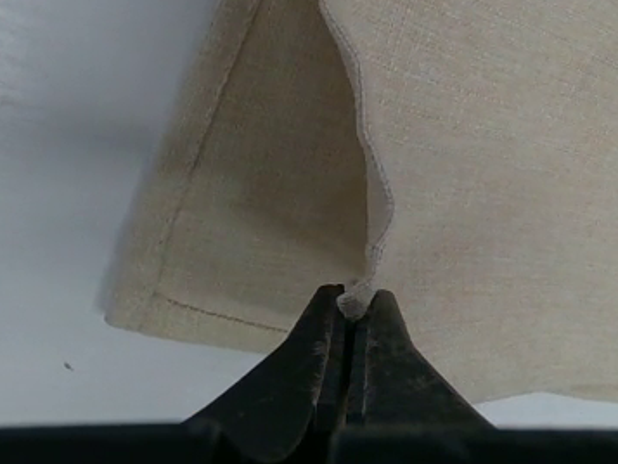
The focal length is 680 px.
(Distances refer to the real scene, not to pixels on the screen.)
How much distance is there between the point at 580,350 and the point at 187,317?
0.141 m

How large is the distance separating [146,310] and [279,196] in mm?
49

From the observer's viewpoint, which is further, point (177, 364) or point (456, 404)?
point (177, 364)

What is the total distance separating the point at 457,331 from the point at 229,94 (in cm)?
10.8

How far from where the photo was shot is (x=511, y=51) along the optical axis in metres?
0.170

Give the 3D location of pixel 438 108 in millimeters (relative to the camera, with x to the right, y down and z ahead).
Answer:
(34, -32, 174)

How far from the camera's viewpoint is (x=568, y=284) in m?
0.219

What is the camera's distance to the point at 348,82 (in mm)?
167

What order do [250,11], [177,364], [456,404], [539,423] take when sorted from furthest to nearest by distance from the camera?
[539,423]
[177,364]
[250,11]
[456,404]

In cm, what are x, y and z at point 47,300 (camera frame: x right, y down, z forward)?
(-6.7, 1.8, 18.4)

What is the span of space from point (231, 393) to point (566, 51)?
133 millimetres

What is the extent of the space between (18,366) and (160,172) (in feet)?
0.226

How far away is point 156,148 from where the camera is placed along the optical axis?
0.168 meters

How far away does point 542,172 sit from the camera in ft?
0.628

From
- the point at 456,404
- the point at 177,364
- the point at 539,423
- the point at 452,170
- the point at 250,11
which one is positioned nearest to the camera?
the point at 456,404

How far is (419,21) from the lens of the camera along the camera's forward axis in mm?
163

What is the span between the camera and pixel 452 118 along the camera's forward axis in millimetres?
176

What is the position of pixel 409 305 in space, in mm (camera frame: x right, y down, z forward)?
(31, 23, 207)

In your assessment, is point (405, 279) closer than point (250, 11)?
No

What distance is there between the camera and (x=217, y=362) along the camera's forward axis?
8.15 inches

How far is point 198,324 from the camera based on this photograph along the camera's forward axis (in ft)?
0.649

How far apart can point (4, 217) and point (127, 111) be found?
0.130 feet
